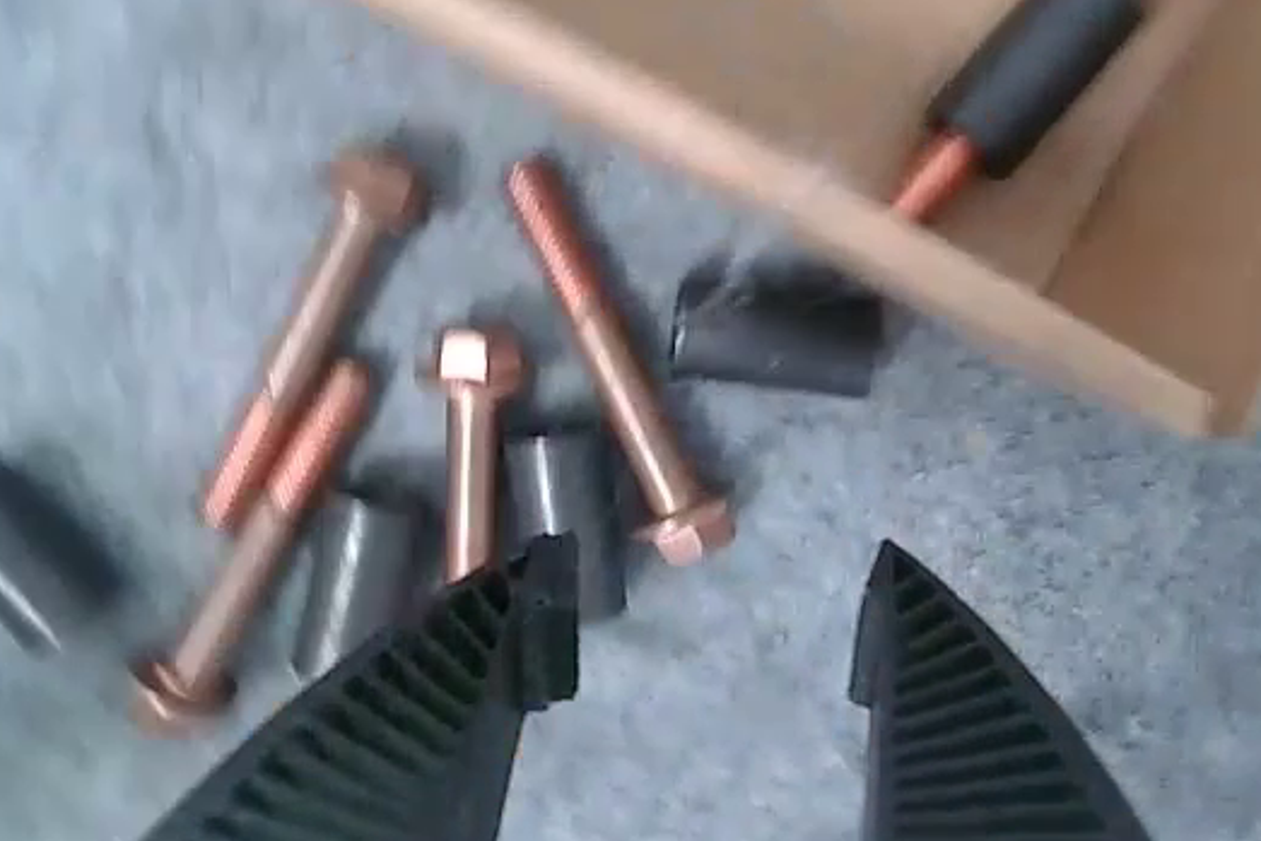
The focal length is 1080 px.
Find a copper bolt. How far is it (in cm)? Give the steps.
Location: (695, 524)
Opposite edges: (509, 173), (704, 555)
Size in pixels = √((704 - 509)² + (555 - 173)²) = 429 px
Actual size ≈ 7.3 cm
Distance from the camera = focal length × actual size / size in pixels = 1080 × 7.3 / 429 = 18.4 cm
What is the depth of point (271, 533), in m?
0.189
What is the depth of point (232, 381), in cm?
19.5
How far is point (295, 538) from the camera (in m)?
0.195
